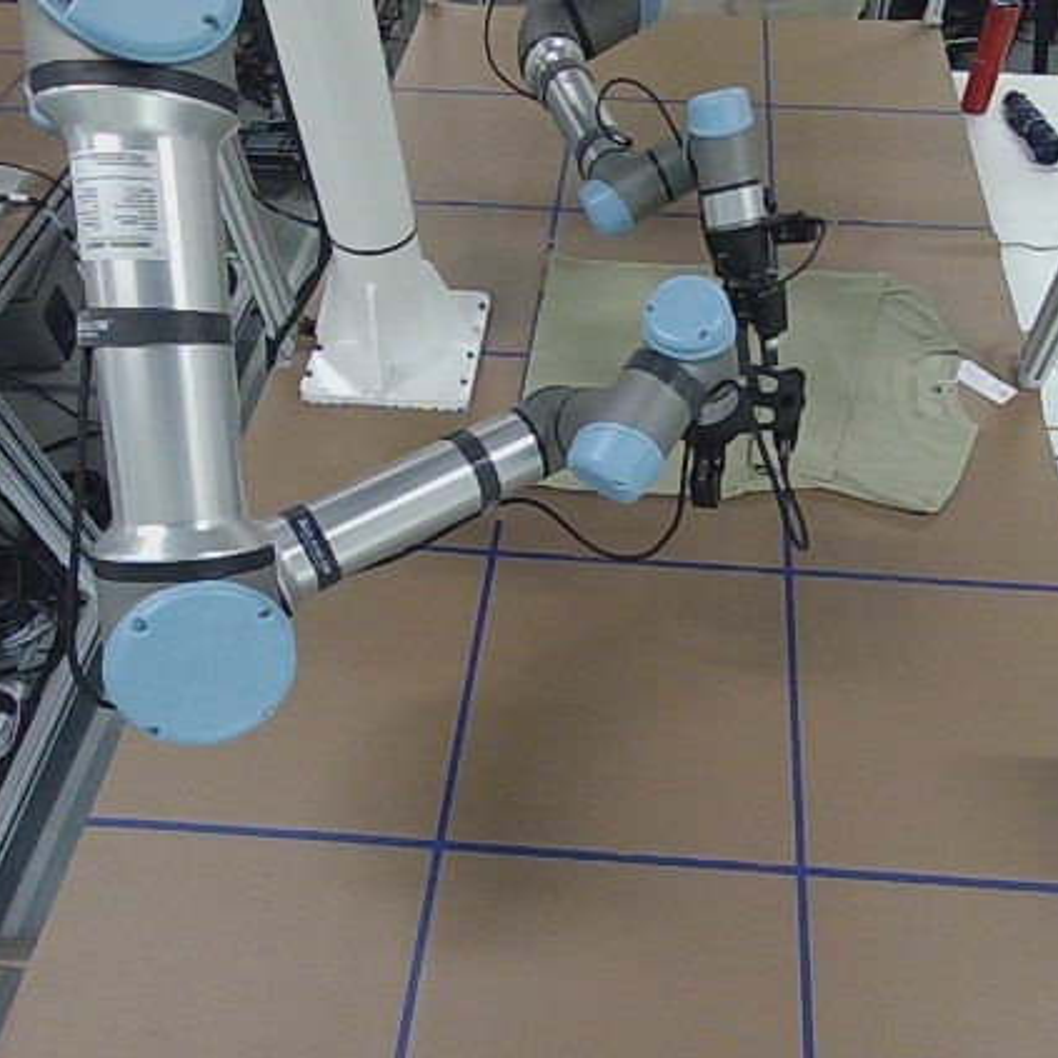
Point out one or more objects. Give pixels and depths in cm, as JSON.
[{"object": "red cylindrical bottle", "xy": [996, 38], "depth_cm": 197.7}, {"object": "folded dark blue umbrella", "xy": [1024, 118], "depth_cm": 203.9}]
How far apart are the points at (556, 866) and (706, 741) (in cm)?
22.8
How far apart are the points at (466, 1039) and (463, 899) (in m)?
0.14
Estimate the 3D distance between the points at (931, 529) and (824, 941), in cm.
59.4
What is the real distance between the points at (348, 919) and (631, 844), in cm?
31.0
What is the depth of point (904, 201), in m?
1.74
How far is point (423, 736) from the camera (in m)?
1.10
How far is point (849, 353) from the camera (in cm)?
148.1
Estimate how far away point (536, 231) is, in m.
1.67
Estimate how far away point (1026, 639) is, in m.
1.18
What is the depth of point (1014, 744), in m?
1.09
